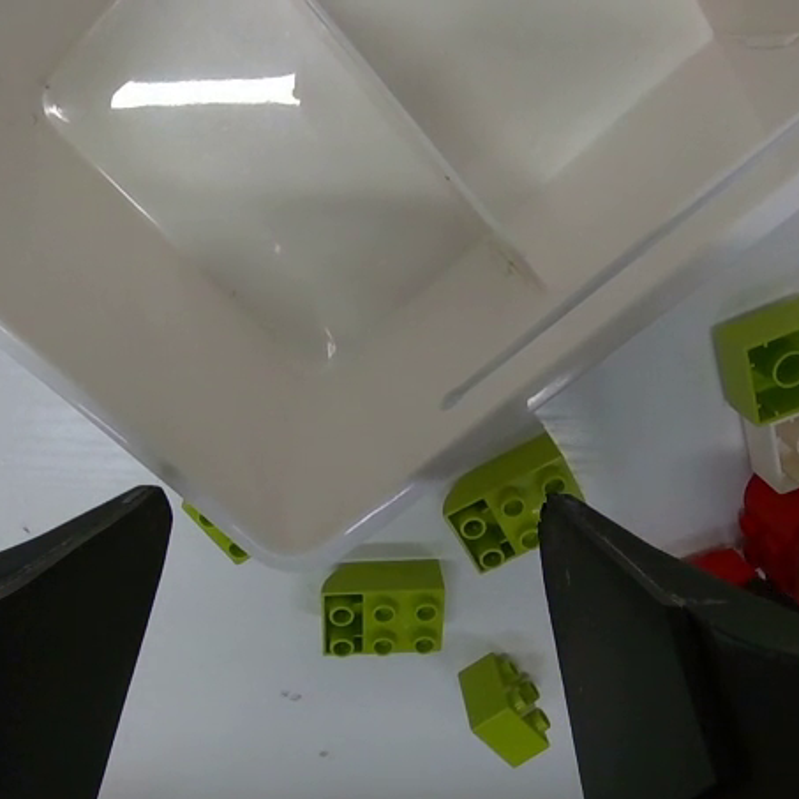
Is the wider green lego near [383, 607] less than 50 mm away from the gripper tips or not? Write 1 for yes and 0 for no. 0
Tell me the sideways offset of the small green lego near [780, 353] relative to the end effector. Right 140 mm.
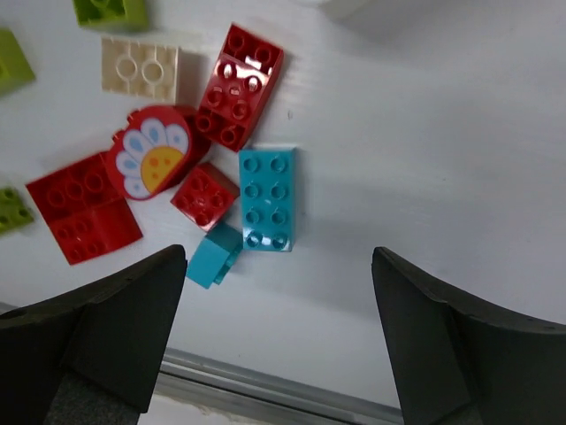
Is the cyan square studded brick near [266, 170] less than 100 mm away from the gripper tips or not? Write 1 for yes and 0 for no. 1
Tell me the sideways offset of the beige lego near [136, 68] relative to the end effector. Left 83 mm.
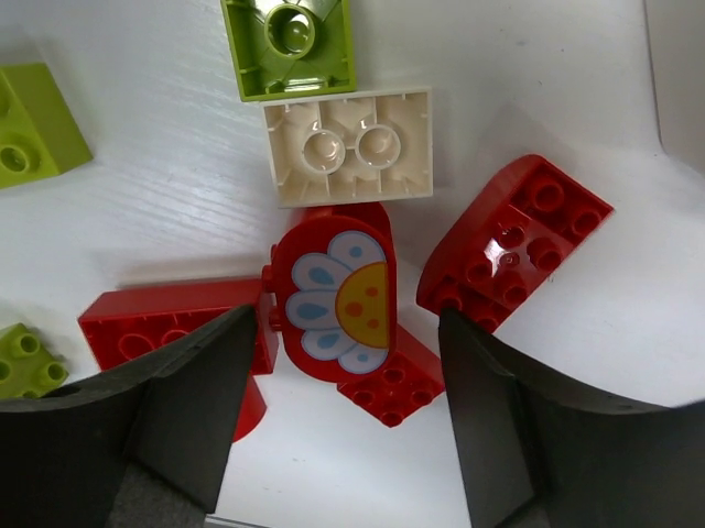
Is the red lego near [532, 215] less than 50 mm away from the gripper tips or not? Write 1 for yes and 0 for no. 0
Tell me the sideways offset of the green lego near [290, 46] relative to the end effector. Left 14 mm.
